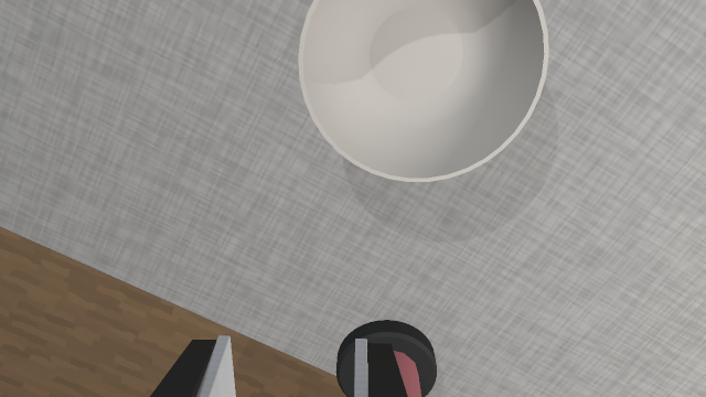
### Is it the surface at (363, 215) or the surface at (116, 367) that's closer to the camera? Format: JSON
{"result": "surface at (363, 215)"}

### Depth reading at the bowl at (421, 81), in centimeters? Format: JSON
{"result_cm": 39.6}

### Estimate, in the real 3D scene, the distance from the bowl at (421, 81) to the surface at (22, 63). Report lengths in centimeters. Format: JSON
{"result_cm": 29.2}

